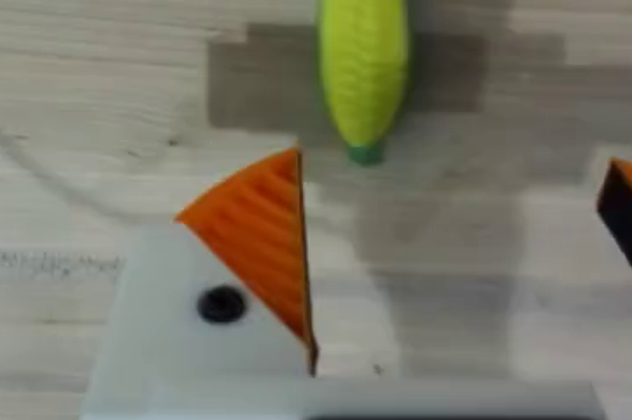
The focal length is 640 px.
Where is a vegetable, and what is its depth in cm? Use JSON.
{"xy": [363, 28], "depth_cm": 22.9}
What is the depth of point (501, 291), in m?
0.31
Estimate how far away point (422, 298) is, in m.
0.32
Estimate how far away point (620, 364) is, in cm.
33.1
